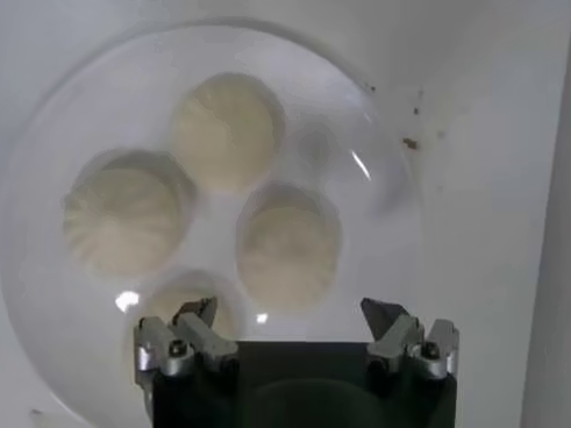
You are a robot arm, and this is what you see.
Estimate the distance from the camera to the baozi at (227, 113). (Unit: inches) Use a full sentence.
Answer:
The baozi at (227, 113) is at a depth of 11.6in.
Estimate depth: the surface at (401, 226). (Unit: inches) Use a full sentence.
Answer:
The z-distance from the camera to the surface at (401, 226) is 12.9in.
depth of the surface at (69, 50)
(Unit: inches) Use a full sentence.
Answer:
The z-distance from the camera to the surface at (69, 50) is 11.0in.
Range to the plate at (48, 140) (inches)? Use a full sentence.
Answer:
Looking through the camera, the plate at (48, 140) is about 10.3in away.
